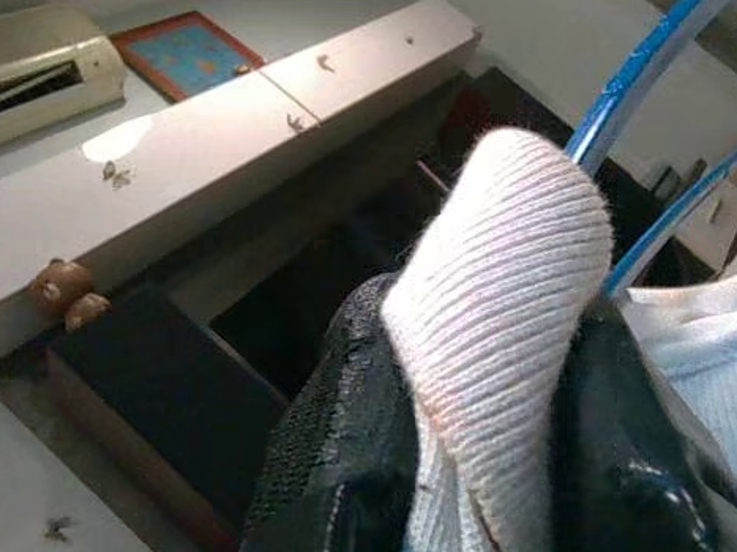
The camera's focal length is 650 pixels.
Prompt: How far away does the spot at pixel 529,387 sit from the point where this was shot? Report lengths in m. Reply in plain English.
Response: Relative to the camera, the spot at pixel 529,387 sits at a depth of 0.061 meters.

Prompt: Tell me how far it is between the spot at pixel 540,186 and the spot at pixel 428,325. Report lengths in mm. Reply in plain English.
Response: A straight line from the spot at pixel 540,186 to the spot at pixel 428,325 would be 19 millimeters long.

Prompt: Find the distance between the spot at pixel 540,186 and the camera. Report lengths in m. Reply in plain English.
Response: Along the camera's viewing axis, the spot at pixel 540,186 is 0.065 meters out.

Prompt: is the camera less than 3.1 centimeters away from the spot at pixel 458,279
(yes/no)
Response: No.

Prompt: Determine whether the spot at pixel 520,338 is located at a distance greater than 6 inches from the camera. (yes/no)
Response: No.

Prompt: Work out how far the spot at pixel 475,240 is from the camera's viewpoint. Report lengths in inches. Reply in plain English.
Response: Relative to the camera, the spot at pixel 475,240 sits at a depth of 2.6 inches.

